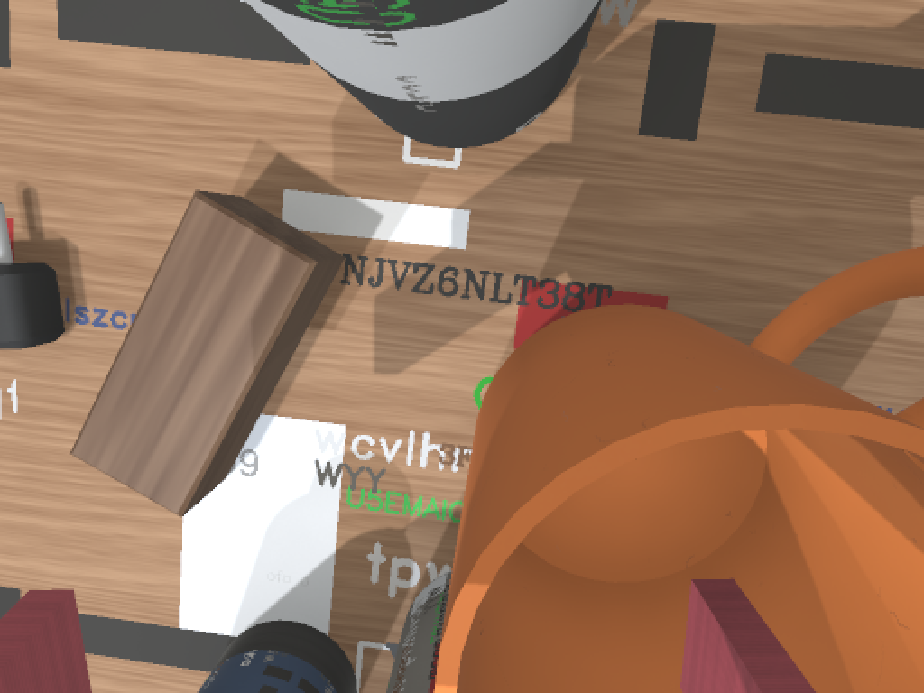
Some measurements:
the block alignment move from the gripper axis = left 5.1 cm, then up 3.3 cm
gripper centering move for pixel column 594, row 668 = right 4.5 cm, then down 3.8 cm
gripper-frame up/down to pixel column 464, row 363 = up 2.2 cm
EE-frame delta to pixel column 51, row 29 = left 10.0 cm, then up 11.5 cm, then forward 10.4 cm
